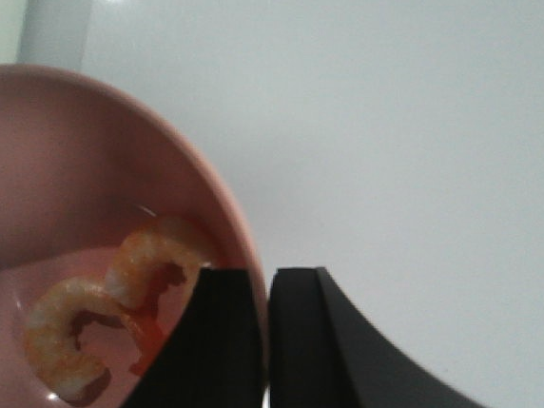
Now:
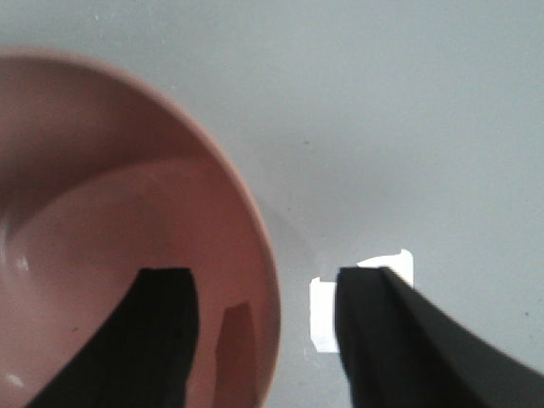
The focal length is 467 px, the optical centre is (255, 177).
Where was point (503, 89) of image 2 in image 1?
[457, 212]
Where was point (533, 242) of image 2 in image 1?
[468, 318]
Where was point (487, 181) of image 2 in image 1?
[442, 270]
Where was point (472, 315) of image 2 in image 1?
[423, 365]
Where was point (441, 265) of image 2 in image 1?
[406, 325]
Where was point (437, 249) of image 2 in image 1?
[405, 312]
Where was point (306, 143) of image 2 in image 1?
[327, 221]
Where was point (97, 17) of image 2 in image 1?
[203, 111]
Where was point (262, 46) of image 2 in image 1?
[308, 151]
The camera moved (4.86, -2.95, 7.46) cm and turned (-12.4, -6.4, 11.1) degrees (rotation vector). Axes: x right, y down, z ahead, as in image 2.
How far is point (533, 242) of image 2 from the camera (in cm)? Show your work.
In image 1: (468, 318)
Lens distortion: small
Without the rotation = (468, 318) rotated by (12.4, 6.4, -11.1) degrees = (541, 169)
Disparity in y = 169 - 242 = -73 px
Pixels from centre = 169 - 177 = -8 px
Depth = (focal length · move down - pixels from centre · move ahead) / disparity = (467 · (-2.95) - (-8) · 7.46) / (-73) = (-1377.65 - (-59.68)) / (-73) = -1317.97 / (-73) = 18.1 cm
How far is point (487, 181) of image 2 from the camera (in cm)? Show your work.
In image 1: (442, 270)
Lens distortion: small
Without the rotation = (442, 270) rotated by (12.4, 6.4, -11.1) degrees = (508, 126)
Disparity in y = 126 - 181 = -55 px
Pixels from centre = 126 - 177 = -51 px
Depth = (focal length · move down - pixels from centre · move ahead) / disparity = (467 · (-2.95) - (-51) · 7.46) / (-55) = (-1377.65 - (-380.46)) / (-55) = -997.19 / (-55) = 18.1 cm
